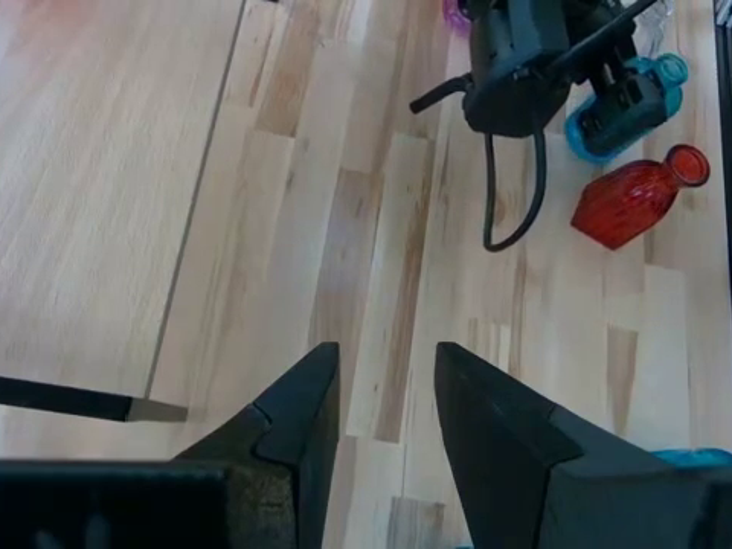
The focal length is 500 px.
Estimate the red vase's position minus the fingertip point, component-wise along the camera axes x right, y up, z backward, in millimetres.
(231, 89, -314)
